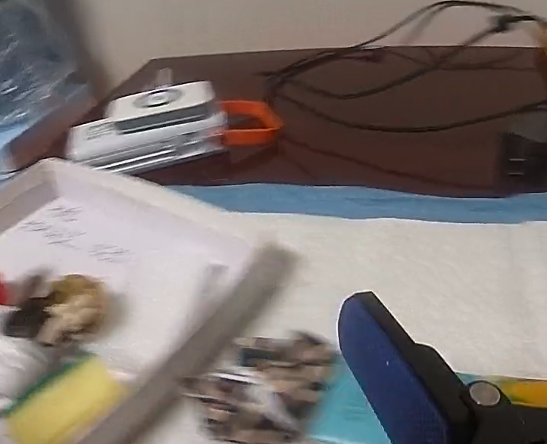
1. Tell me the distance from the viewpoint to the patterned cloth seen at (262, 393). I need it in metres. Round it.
approximately 0.19 m
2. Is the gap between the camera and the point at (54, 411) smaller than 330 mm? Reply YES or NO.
YES
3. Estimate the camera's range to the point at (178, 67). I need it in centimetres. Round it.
approximately 67 cm
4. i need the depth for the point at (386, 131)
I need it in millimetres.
approximately 443 mm
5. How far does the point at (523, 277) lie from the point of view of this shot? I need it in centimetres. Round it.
approximately 27 cm
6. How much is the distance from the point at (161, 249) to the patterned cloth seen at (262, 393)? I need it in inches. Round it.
approximately 7 in
